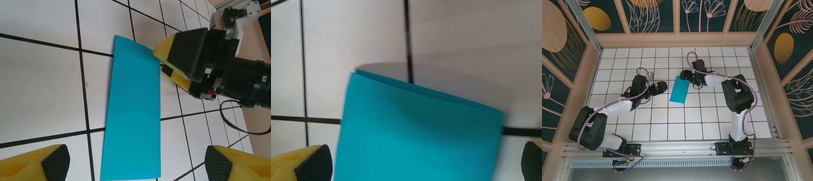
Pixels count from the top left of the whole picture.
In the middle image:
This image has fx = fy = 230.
If the gripper moves 0.5 inches in the direction it points, is it still short of the paper at 416,144, or not? (Y/N) Y
What is the lateral distance, with direction, from the gripper tips to the paper at 416,144 (inches)? 0.2 inches to the left
